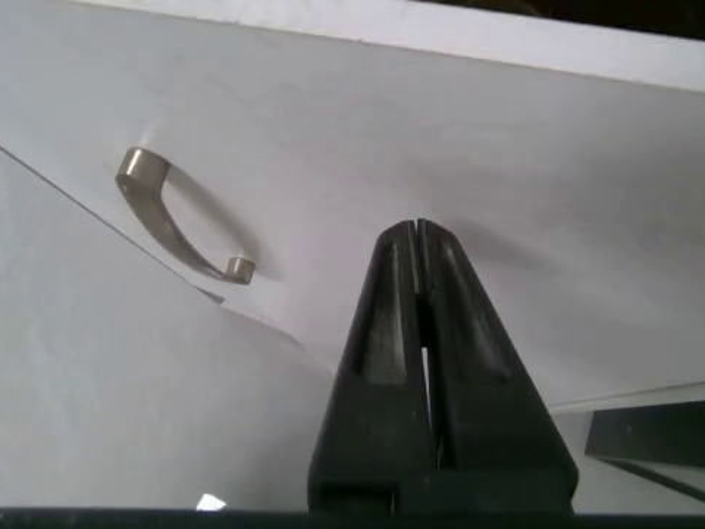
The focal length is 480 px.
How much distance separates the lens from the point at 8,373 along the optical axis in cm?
100.3

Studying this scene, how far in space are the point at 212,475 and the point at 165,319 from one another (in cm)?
31.9

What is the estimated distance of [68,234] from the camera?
109.1 cm

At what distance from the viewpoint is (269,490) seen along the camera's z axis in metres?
0.88

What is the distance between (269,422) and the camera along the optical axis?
2.982 feet

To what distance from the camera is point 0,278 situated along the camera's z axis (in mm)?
1079

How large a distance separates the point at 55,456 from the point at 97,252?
413mm

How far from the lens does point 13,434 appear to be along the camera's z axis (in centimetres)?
96.5

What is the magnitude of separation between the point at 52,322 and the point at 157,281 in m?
0.23

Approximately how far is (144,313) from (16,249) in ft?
1.17

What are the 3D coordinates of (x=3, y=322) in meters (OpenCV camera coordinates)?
(-0.730, 0.122, 1.041)

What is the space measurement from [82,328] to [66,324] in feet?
0.12

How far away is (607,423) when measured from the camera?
2.551 ft

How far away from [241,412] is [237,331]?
0.507 ft

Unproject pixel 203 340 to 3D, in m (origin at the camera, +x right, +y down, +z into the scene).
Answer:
(-0.295, 0.150, 0.970)

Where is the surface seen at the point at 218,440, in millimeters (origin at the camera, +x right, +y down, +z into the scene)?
(-251, 330, 912)

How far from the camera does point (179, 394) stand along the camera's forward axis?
3.103 ft

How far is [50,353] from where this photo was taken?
1.01 metres
